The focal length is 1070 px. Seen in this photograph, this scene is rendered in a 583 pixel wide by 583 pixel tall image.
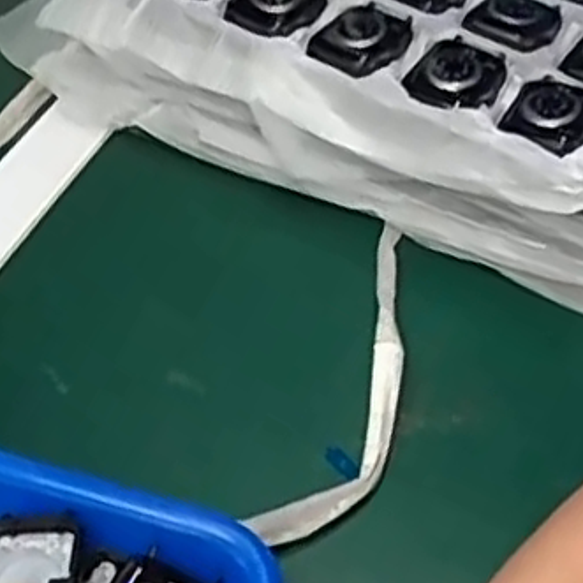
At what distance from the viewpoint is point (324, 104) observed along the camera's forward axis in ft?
1.54

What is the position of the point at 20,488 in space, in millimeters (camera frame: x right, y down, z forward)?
(-89, 65, 354)

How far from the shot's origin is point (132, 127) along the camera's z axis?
0.54 metres

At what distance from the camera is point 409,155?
452 mm

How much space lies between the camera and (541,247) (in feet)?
1.52

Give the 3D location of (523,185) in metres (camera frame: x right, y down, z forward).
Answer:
(0.094, -0.043, 0.429)

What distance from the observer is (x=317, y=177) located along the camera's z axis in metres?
0.50

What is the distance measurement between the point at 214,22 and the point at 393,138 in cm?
10.9

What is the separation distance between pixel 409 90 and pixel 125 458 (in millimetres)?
195

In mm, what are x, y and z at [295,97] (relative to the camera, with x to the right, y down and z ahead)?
(2, -86, 471)

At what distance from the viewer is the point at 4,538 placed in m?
0.35

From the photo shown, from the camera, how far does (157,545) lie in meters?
0.34

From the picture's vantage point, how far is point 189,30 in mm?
498

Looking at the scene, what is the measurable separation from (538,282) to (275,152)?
136 millimetres

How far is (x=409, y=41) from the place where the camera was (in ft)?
1.57
